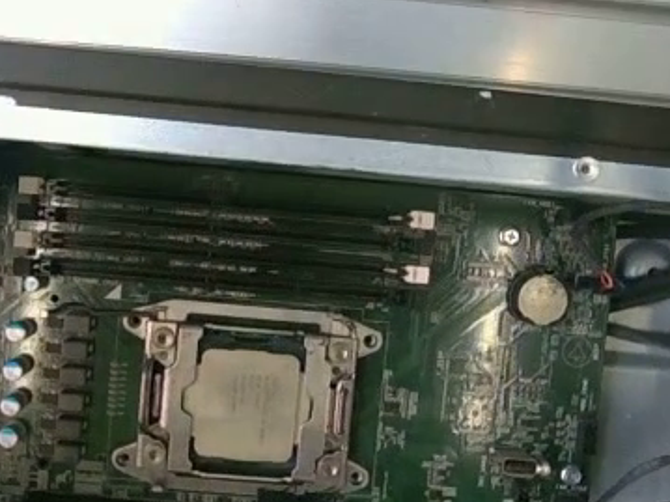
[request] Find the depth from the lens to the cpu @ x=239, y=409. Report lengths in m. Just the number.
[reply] 0.289
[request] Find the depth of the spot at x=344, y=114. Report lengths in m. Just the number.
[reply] 0.147
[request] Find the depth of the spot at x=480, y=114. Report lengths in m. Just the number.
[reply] 0.150
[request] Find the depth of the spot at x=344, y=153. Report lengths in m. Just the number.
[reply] 0.147
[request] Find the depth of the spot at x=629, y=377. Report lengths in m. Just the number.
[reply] 0.334
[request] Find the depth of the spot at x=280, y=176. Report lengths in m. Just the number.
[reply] 0.295
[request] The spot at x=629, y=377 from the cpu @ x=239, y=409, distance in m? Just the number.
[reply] 0.170
